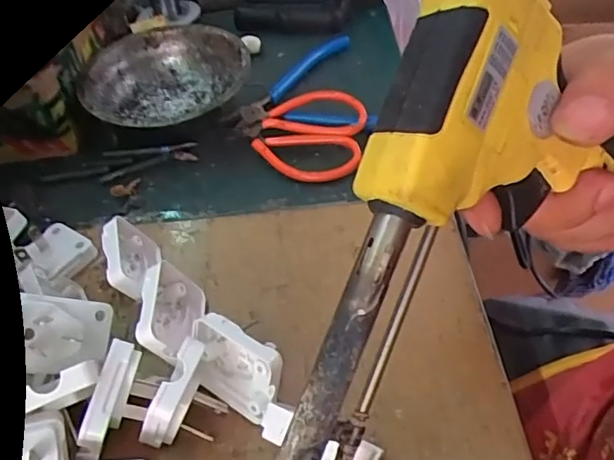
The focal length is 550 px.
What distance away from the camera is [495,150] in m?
0.185

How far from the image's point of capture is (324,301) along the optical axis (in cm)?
31.2

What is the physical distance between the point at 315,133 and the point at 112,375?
22.1cm

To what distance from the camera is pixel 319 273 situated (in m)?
0.326

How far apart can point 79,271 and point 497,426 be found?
247 millimetres

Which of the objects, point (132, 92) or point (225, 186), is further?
point (132, 92)

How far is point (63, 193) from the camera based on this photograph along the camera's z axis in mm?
395

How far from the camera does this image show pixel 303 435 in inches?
6.67

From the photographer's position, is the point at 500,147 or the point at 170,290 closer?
the point at 500,147

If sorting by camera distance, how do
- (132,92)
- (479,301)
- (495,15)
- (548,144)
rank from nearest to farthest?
1. (495,15)
2. (548,144)
3. (479,301)
4. (132,92)

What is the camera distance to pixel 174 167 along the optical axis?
40.3 centimetres

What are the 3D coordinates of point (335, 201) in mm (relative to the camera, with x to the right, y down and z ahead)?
(19, -19, 363)

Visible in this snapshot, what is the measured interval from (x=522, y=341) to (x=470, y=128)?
0.932 feet

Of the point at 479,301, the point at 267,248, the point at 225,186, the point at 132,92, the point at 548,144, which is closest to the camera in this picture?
the point at 548,144

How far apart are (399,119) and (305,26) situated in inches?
14.86

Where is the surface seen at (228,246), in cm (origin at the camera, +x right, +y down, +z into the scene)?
(-4.9, 1.0, 34.3)

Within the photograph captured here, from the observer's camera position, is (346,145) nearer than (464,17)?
No

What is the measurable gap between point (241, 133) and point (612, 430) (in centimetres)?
29.7

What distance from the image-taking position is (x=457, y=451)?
245 millimetres

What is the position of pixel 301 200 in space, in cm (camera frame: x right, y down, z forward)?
(-0.4, -2.0, 36.6)

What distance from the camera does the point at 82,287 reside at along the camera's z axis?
1.075ft

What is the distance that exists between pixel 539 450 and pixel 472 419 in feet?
0.415

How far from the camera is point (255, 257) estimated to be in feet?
1.097
